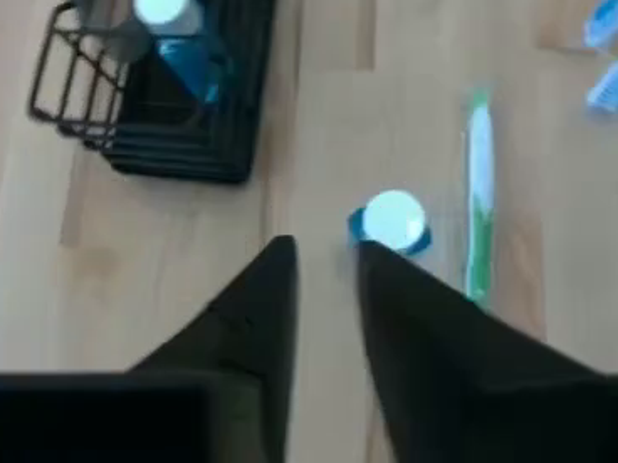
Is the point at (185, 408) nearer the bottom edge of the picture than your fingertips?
yes
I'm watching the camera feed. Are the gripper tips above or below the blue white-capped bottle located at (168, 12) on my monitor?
below
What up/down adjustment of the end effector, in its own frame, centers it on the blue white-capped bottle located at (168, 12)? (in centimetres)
up 3.7 cm
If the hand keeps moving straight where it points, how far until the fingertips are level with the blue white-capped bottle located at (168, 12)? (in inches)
6.2 in
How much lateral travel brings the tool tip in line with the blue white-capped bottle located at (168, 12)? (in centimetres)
left 5.9 cm
